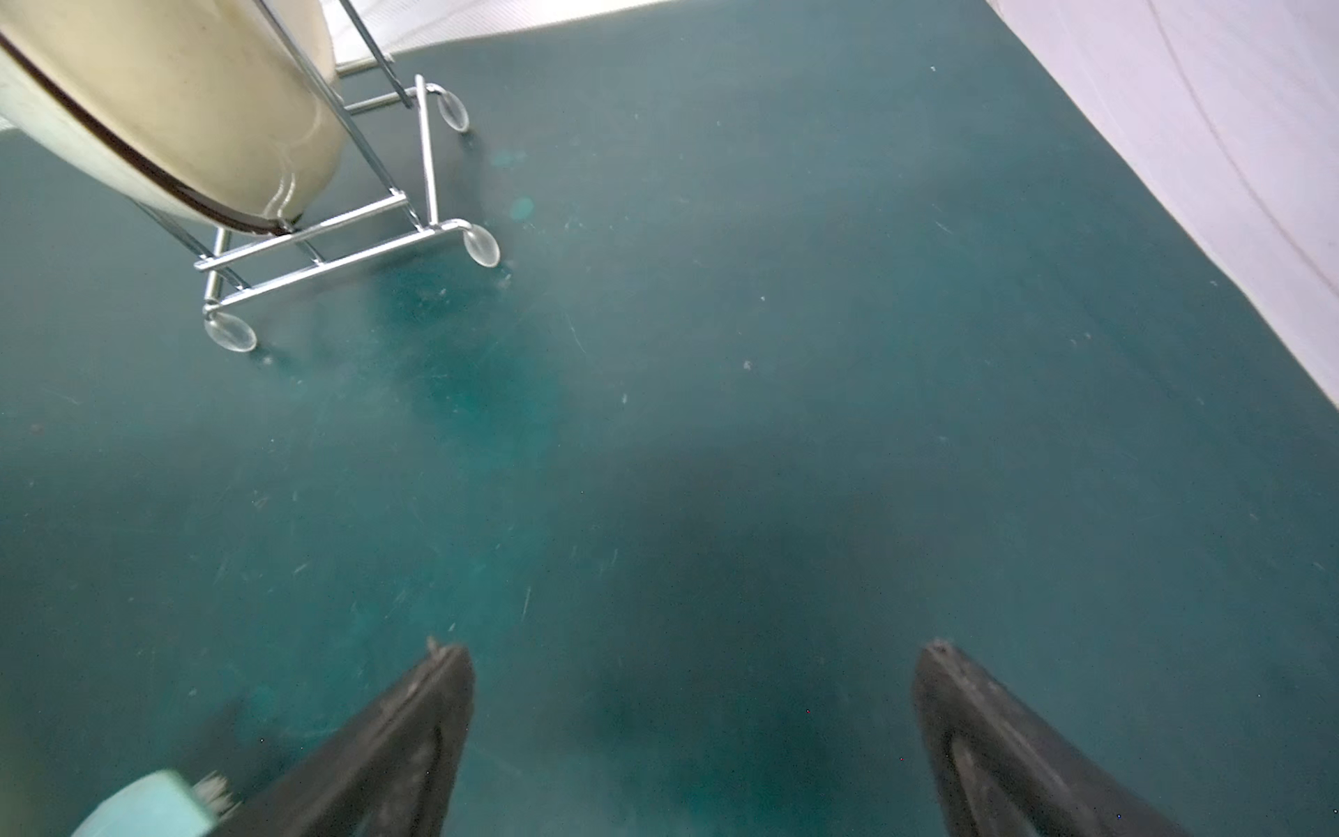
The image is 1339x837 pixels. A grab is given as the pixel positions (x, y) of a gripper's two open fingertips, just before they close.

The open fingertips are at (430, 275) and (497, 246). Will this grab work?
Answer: No

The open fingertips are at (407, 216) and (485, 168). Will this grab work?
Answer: Yes

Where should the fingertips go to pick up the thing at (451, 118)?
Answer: [[422, 188], [469, 176]]

